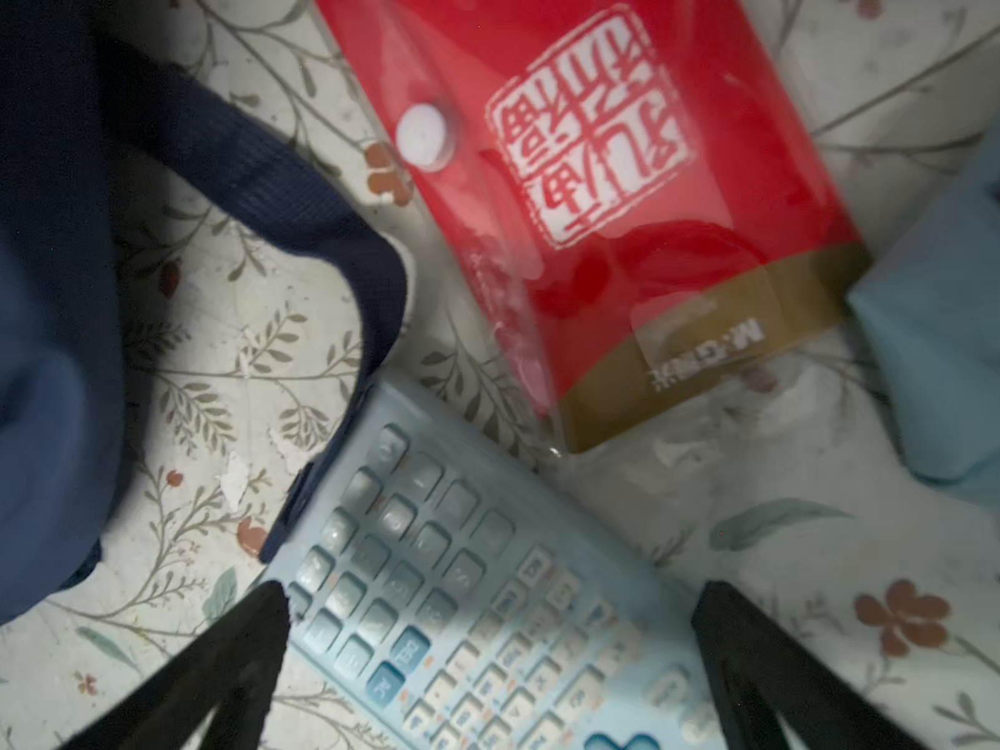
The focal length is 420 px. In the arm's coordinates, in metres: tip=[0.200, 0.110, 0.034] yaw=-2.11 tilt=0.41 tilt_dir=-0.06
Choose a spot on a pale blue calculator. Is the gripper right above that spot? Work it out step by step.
Pale blue calculator: pixel (437, 519)
Going straight down, the gripper lands at: (503, 574)
Gap right in the picture ~ -0.017 m
Gap up in the picture ~ 0.011 m
Picture right, in the arm's axes = (cos(yaw), sin(yaw)) = (cos(-2.11), sin(-2.11)) = (-0.513, -0.858)
Picture up, in the arm's axes = (-sin(yaw), cos(yaw)) = (0.858, -0.513)
Move = gap right * picture right + gap up * picture up = -0.017 * (-0.513, -0.858) + 0.011 * (0.858, -0.513) = (0.018, 0.009) m
Goal = tip + move = (0.200, 0.110) + (0.018, 0.009) = (0.218, 0.119) m
Length of the move = sqrt(0.018**2 + 0.009**2) = 0.02012 m
Lined up (within 0.02 m)? 0.02012 >= 0.02, so no
